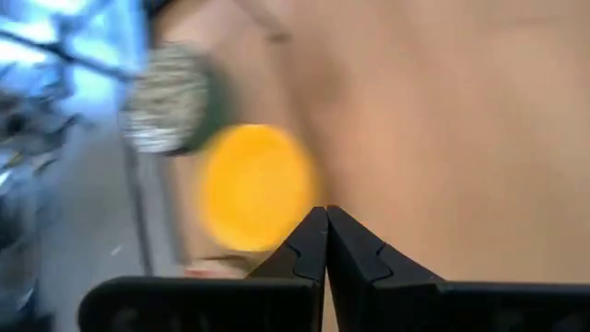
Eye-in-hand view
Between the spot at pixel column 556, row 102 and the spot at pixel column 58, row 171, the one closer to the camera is the spot at pixel column 556, row 102.
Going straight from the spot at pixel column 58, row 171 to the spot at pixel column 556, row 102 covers 106.4 inches.
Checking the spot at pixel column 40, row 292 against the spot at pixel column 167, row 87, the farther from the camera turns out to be the spot at pixel column 40, row 292.
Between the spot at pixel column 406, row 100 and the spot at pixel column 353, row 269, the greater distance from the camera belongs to the spot at pixel column 406, row 100.
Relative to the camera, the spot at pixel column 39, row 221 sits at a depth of 86.0 inches.
